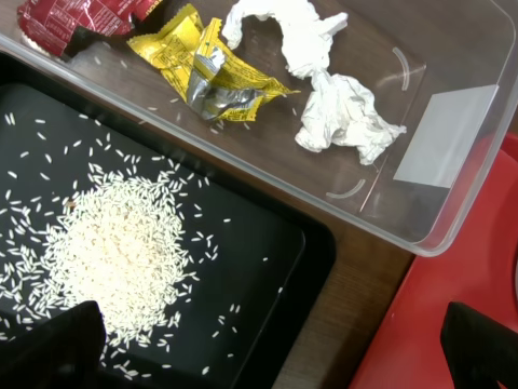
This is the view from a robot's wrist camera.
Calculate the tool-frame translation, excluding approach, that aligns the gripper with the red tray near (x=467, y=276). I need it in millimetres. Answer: 195 millimetres right and 157 millimetres down
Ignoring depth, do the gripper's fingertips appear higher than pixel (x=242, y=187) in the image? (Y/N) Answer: N
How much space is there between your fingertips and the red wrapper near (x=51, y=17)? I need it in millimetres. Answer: 232 millimetres
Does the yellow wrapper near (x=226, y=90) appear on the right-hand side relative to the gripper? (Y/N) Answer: N
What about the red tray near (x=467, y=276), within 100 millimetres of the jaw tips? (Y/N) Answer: N
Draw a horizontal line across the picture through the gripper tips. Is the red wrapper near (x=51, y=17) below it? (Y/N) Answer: N
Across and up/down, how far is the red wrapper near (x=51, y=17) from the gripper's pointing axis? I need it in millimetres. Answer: 139 millimetres left and 77 millimetres up
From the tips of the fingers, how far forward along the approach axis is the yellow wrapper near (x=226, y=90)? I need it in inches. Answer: 7.0 inches
